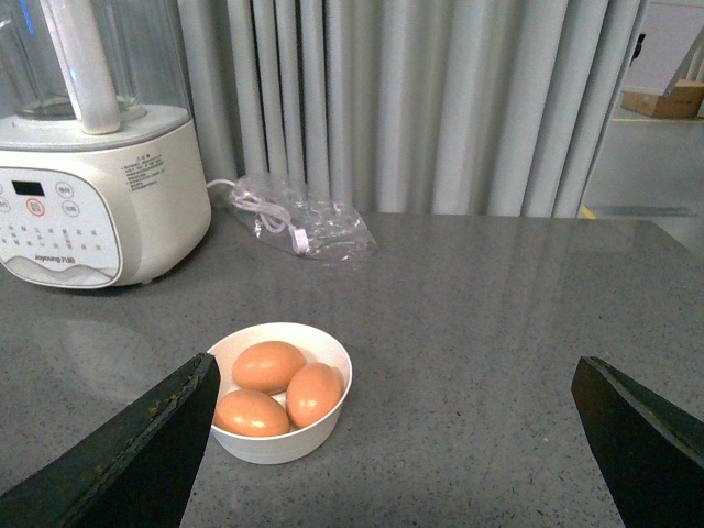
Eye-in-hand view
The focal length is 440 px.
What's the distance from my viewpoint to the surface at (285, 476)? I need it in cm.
30.2
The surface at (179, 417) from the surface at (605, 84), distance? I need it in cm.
68.1
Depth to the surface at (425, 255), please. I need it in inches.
22.8
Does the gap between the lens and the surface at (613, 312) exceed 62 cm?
no
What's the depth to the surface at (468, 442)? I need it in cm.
32.6
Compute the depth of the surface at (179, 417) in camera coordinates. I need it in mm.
83
